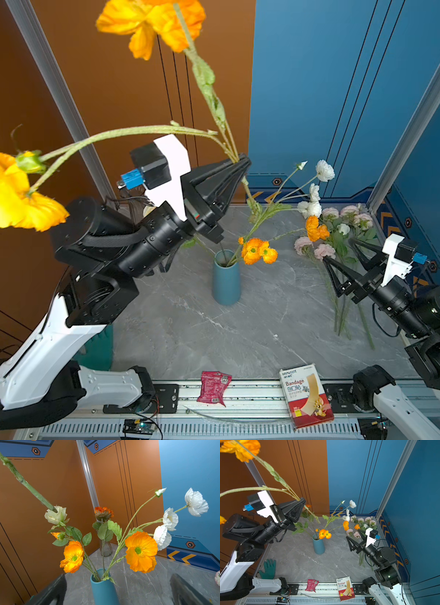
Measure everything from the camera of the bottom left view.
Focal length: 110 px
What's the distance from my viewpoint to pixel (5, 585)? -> Roughly 65.7 centimetres.
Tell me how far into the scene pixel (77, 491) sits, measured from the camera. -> Roughly 90.7 centimetres.
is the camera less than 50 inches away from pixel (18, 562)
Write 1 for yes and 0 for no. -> 1
